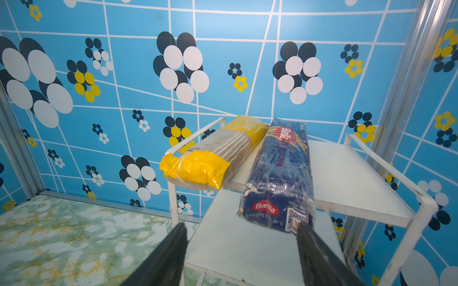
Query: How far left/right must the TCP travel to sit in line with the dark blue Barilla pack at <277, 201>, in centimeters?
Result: 3.0 to the right
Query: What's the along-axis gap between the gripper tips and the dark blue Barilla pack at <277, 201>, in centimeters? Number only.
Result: 3.3
